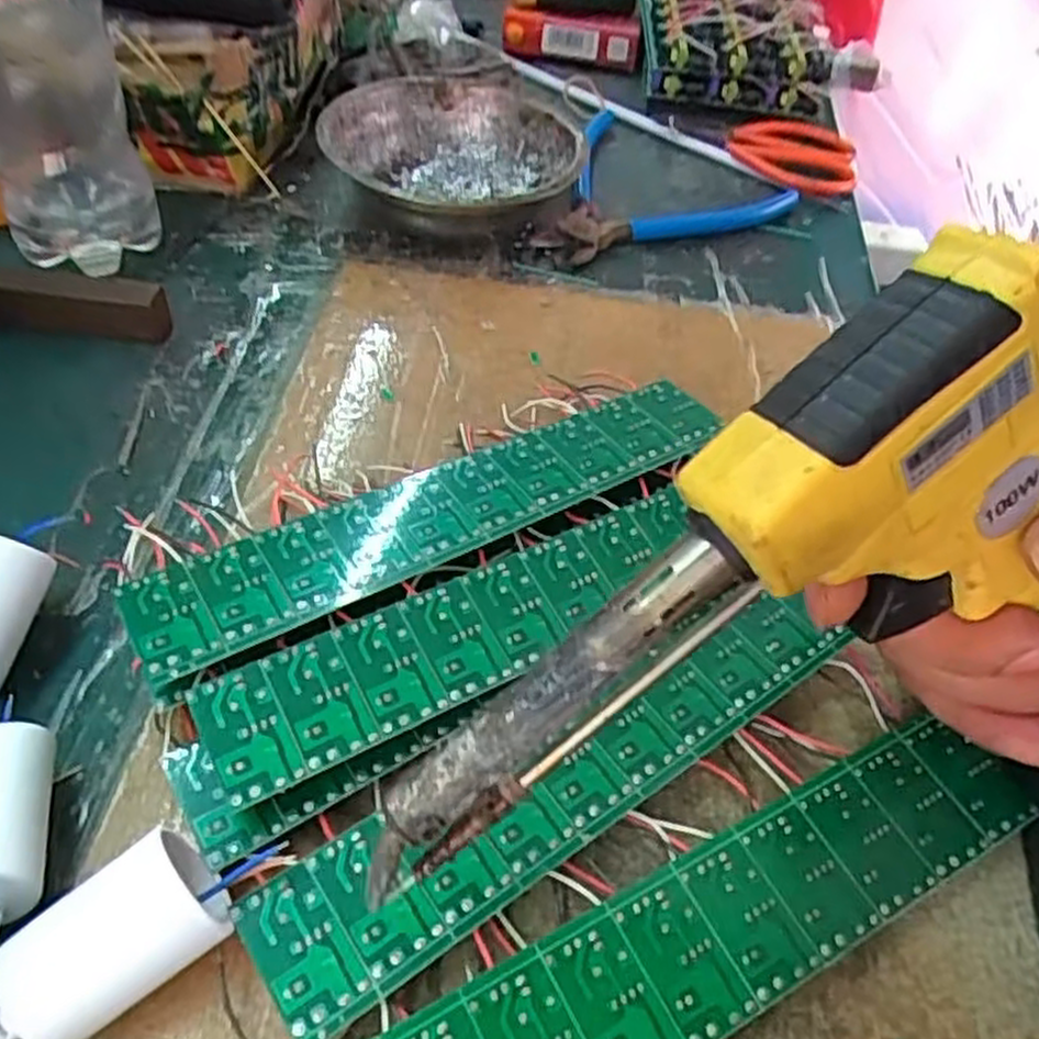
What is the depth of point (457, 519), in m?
0.274
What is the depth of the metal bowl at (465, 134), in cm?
43.3
